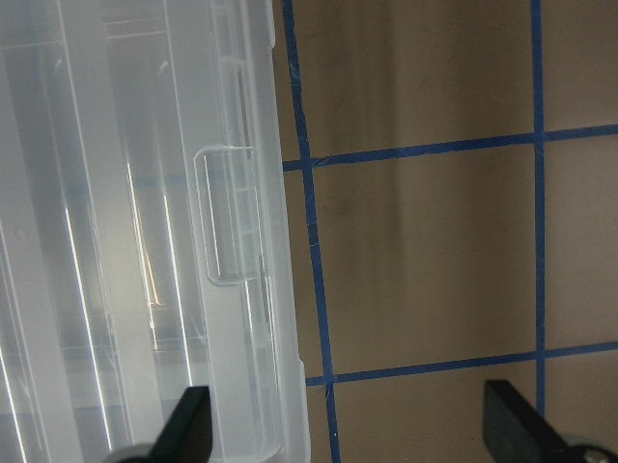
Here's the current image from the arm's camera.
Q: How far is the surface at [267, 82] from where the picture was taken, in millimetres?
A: ~281 mm
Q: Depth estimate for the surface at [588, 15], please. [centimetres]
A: ~43.4 cm
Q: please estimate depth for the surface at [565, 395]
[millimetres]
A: ~513 mm
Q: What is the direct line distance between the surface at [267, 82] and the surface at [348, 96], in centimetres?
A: ~17.7 cm
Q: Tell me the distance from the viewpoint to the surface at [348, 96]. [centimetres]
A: ~44.2 cm
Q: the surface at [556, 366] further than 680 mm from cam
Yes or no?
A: no
